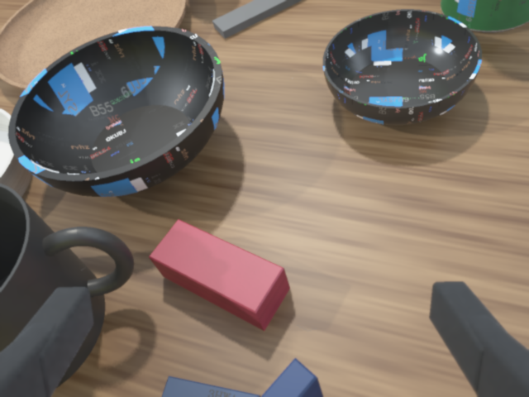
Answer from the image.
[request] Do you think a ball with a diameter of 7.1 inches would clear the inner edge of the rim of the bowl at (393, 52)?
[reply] No
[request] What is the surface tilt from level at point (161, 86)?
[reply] About 42 degrees
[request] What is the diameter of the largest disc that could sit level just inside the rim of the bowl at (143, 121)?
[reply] About 5.5 inches
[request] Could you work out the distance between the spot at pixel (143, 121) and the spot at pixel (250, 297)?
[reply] About 7.4 inches
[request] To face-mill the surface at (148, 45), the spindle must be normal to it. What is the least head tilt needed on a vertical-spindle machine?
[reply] About 76 degrees
